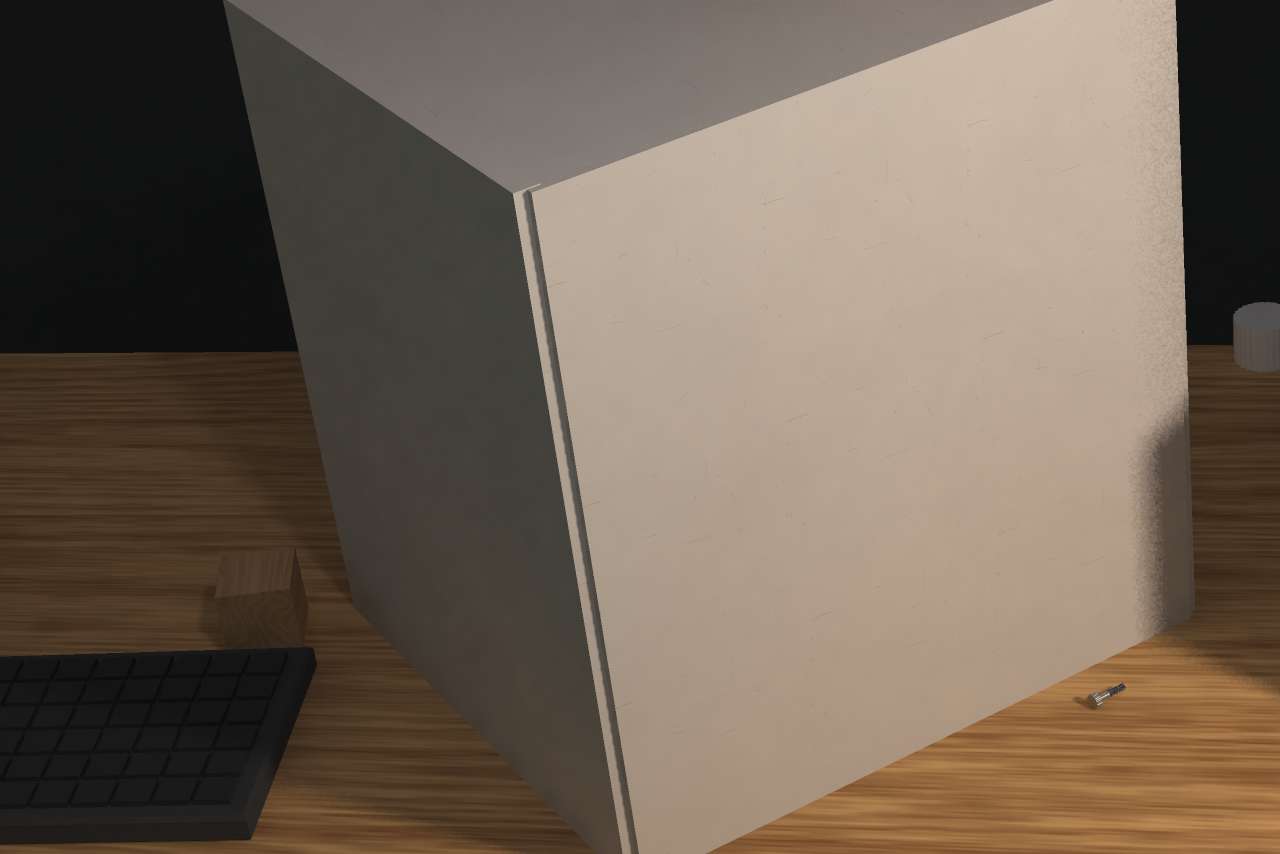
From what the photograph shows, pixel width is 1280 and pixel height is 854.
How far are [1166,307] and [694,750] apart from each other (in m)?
0.278

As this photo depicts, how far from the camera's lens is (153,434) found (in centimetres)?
156.4

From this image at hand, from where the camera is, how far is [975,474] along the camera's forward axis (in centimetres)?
118.4

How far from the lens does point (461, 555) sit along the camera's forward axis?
121.3cm

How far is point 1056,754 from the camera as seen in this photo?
1.217 metres

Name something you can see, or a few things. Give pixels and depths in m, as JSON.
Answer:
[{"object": "bolt", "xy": [1098, 699], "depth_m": 1.237}]

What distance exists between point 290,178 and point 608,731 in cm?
28.7

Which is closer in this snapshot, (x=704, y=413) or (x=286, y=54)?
(x=704, y=413)

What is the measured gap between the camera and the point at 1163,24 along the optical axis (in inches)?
44.89

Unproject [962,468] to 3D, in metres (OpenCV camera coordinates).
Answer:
(0.135, 0.017, 1.179)

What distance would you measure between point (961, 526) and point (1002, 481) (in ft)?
0.086

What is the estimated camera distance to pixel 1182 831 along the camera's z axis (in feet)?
3.815

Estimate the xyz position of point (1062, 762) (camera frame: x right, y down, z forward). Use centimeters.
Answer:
(18.2, 14.5, 121.2)

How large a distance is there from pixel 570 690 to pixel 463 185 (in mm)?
225

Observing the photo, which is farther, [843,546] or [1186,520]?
[1186,520]

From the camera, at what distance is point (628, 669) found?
112.7 centimetres

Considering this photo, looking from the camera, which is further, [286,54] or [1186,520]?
[1186,520]

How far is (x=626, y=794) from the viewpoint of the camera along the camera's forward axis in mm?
1157
